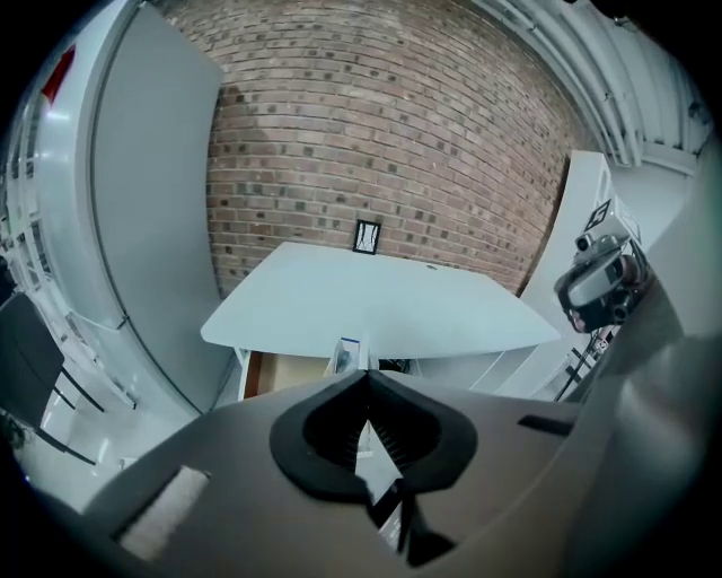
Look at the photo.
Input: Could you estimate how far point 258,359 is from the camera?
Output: approximately 42.6 cm
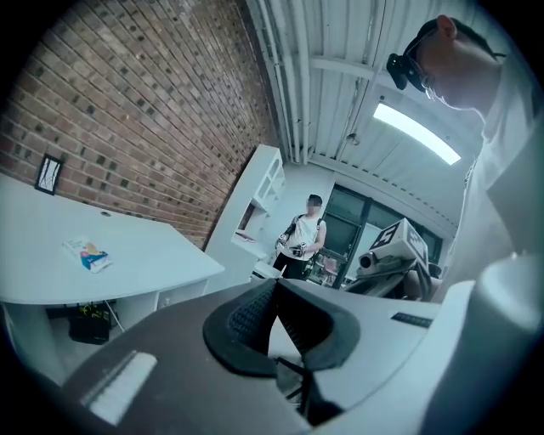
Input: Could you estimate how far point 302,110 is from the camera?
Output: approximately 147.9 cm
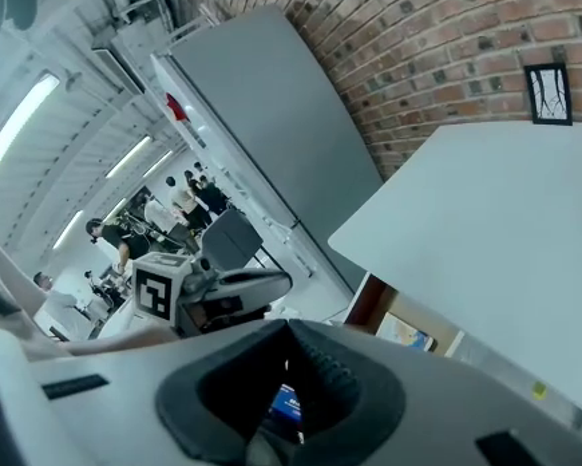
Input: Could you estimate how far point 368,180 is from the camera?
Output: approximately 95.6 cm
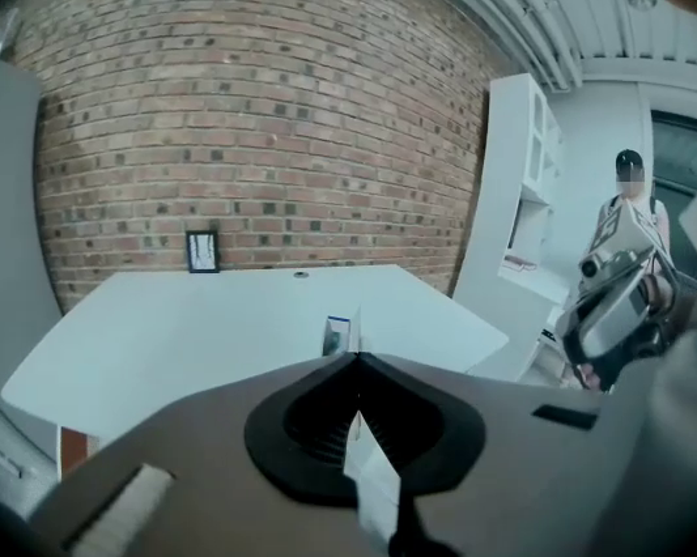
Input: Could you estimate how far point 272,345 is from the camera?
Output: approximately 40.0 cm
